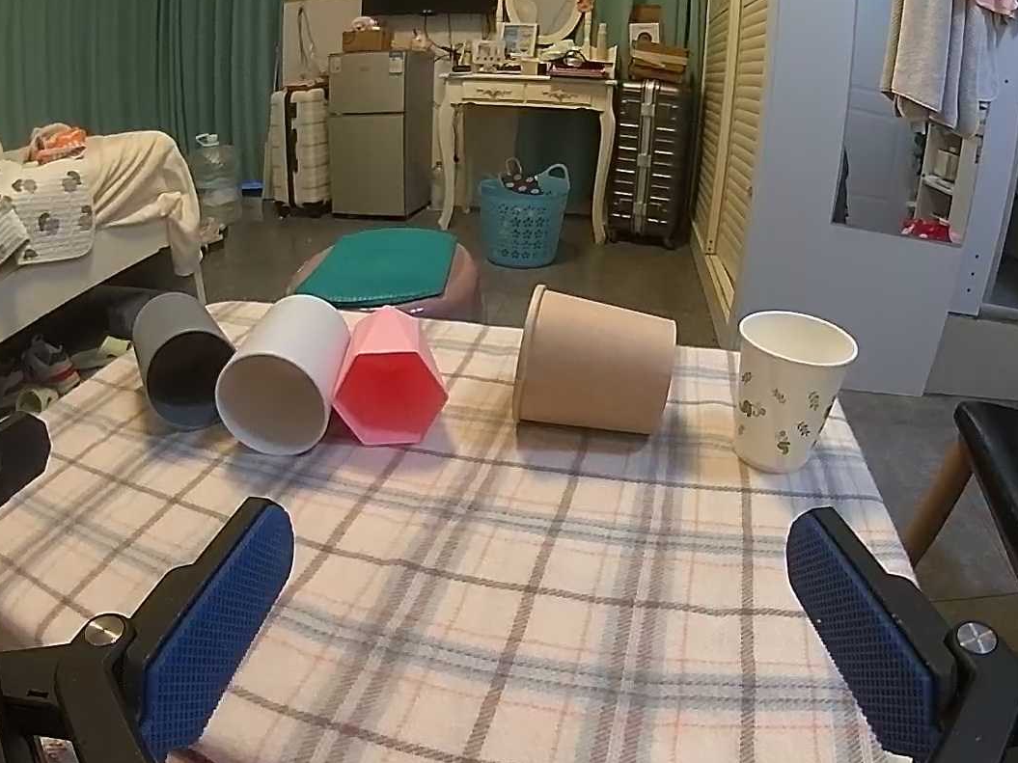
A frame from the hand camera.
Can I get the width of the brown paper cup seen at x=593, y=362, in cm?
8.7cm.
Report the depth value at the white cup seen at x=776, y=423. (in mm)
321mm.
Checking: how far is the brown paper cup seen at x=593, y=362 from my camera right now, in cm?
33.6cm.
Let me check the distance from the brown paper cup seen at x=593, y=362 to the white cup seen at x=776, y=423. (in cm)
11.2cm.
